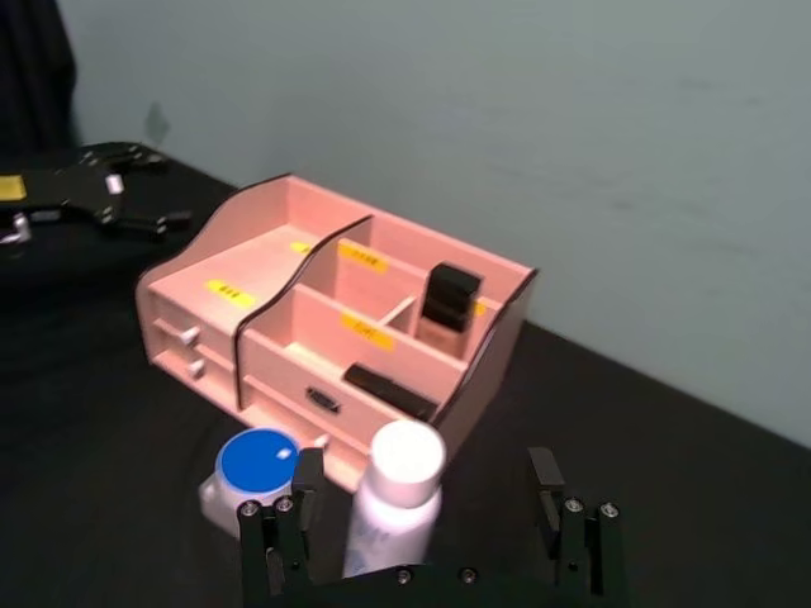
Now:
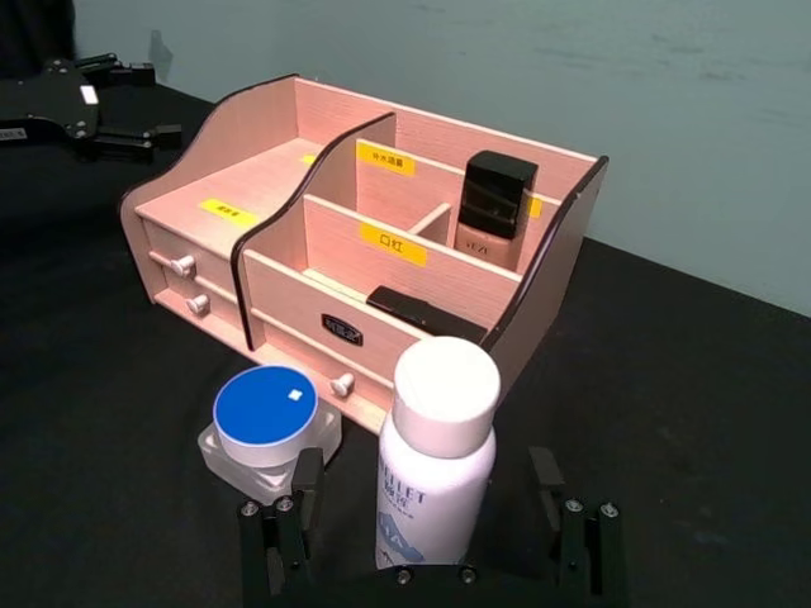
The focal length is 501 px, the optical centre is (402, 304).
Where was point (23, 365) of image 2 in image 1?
[34, 416]
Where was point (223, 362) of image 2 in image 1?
[213, 420]
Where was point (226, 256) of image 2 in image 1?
[228, 333]
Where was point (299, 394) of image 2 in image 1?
[286, 454]
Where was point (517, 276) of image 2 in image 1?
[463, 365]
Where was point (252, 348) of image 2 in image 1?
[241, 409]
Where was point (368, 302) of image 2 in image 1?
[344, 377]
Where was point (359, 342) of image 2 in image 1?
[336, 411]
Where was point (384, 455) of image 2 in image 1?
[356, 500]
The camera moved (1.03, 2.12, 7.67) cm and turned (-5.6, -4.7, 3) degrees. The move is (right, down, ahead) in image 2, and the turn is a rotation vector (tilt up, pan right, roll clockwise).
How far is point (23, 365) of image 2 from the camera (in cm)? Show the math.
Match in image 1: (34, 416)
Lens distortion: small
Corrected for the turn = (34, 416) rotated by (5.6, 4.7, -3) degrees = (104, 378)
Disparity in x = 104 - 23 = 81 px
Pixels from centre = 104 - 402 = -298 px
Depth = (focal length * move right - pixels from centre * move ahead) / disparity = (501 * 1.03 - (-298) * 7.67) / 81 = (516.03 - (-2285.66)) / 81 = 2801.69 / 81 = 34.6 cm
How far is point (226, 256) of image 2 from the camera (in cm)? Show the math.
Match in image 1: (228, 333)
Lens distortion: small
Corrected for the turn = (228, 333) rotated by (5.6, 4.7, -3) degrees = (274, 292)
Disparity in x = 274 - 226 = 48 px
Pixels from centre = 274 - 402 = -128 px
Depth = (focal length * move right - pixels from centre * move ahead) / disparity = (501 * 1.03 - (-128) * 7.67) / 48 = (516.03 - (-981.76)) / 48 = 1497.79 / 48 = 31.2 cm
